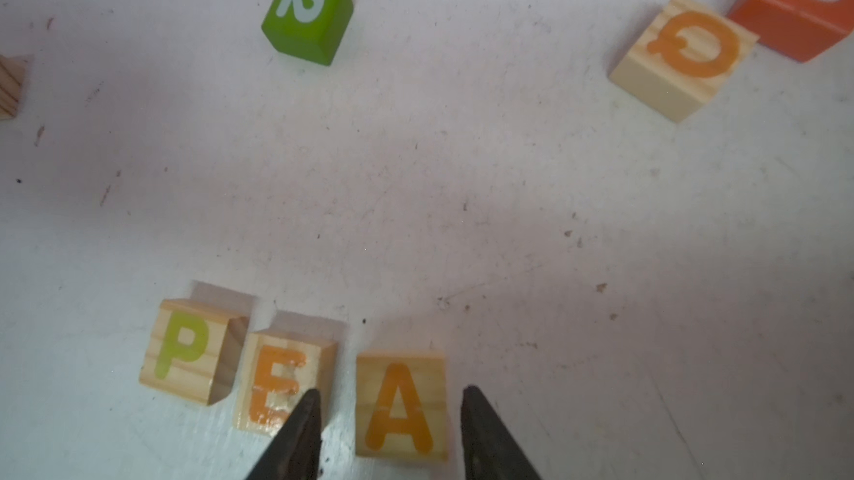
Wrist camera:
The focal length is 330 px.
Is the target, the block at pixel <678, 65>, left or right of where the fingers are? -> Right, I think.
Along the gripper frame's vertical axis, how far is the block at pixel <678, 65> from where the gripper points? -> Move 8.2 centimetres up.
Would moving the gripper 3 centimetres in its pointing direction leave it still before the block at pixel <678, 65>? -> yes
